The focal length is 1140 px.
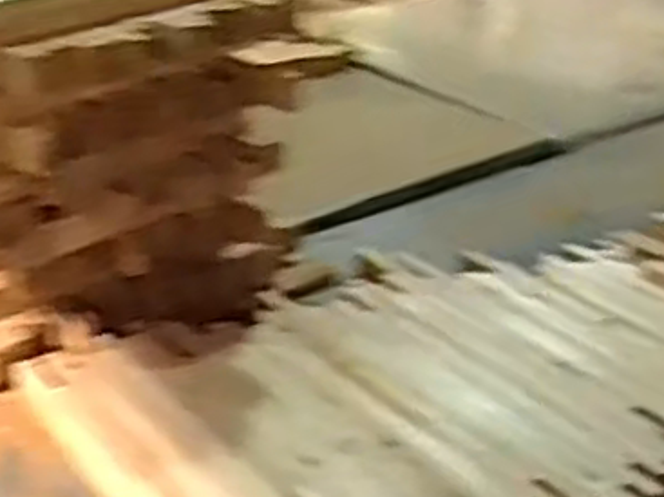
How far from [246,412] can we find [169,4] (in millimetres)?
524

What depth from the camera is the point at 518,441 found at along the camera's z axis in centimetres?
132.1

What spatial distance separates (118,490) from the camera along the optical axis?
4.002 feet

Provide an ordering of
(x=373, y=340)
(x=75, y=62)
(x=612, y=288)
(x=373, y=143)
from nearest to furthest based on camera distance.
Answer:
(x=75, y=62) → (x=373, y=340) → (x=612, y=288) → (x=373, y=143)

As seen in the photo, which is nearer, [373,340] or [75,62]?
[75,62]

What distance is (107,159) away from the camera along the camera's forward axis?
136.5cm

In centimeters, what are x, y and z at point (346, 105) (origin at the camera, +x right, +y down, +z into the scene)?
(2.8, -28.8, 230.6)

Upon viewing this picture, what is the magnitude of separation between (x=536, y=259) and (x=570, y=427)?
49.0 cm

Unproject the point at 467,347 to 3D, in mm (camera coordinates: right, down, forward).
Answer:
(177, 131, 1508)

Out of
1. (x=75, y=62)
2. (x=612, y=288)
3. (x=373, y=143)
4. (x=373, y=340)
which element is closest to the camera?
(x=75, y=62)

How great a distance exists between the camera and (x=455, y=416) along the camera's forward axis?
136.5cm

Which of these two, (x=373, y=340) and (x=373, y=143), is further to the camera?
(x=373, y=143)

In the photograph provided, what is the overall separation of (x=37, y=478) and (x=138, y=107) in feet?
1.492

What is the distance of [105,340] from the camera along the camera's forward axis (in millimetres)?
1485

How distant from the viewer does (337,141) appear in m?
2.314

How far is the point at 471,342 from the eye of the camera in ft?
4.995

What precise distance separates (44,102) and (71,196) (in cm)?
12.6

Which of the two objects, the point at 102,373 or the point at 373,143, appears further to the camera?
the point at 373,143

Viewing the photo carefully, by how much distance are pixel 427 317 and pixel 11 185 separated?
0.594 m

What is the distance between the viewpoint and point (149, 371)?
4.645 ft

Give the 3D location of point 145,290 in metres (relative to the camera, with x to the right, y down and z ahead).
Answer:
(-0.259, 0.058, 1.565)

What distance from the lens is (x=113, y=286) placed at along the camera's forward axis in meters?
1.545

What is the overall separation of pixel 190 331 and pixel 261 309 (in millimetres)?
122
